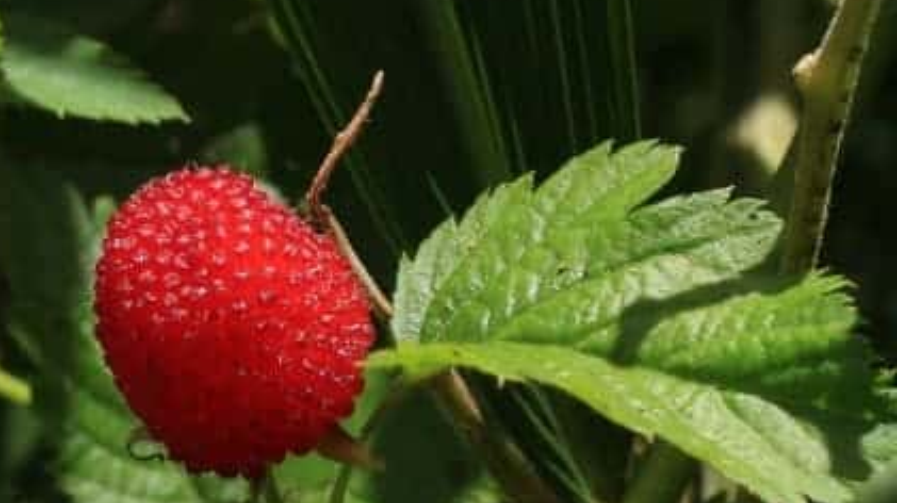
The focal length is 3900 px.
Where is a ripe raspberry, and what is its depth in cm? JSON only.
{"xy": [229, 322], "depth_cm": 25.7}
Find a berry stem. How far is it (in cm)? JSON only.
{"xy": [337, 154], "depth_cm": 25.3}
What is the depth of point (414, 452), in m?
0.31
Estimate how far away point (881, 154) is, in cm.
43.0
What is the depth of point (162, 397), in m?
0.26
